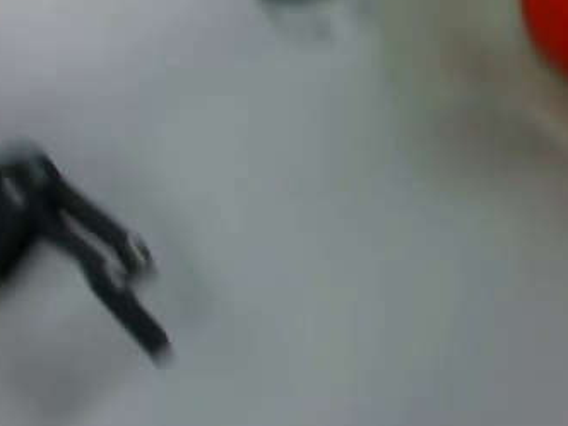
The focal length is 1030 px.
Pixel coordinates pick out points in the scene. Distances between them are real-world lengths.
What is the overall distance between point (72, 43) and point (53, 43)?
0.011 metres

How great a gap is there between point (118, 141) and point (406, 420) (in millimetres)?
197

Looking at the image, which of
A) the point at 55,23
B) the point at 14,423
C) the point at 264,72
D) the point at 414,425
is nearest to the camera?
the point at 414,425

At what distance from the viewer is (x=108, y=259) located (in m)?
0.348

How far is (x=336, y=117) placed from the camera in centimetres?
43.1

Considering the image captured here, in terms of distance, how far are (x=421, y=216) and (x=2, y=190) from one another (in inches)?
6.02

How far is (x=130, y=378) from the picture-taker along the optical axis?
1.277 feet

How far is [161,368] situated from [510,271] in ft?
0.438

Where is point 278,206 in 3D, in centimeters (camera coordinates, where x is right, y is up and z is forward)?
(-0.2, 0.3, 41.6)

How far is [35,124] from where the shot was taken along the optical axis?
19.37 inches

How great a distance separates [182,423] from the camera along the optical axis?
0.371 meters

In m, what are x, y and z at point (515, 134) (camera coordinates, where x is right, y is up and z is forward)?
(0.088, 0.030, 0.395)

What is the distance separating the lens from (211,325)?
15.45 inches

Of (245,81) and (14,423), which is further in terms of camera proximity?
(245,81)

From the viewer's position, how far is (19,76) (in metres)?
0.514

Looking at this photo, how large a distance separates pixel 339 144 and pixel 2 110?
179mm

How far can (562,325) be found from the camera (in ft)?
1.130

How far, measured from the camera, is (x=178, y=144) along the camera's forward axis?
0.453 m

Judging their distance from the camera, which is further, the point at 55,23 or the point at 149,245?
the point at 55,23

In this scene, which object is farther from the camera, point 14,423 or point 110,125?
point 110,125

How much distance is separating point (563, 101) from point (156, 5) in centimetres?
21.4

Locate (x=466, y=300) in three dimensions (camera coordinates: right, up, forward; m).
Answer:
(0.064, -0.031, 0.363)

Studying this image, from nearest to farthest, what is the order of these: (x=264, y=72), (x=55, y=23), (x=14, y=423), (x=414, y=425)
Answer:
(x=414, y=425)
(x=14, y=423)
(x=264, y=72)
(x=55, y=23)
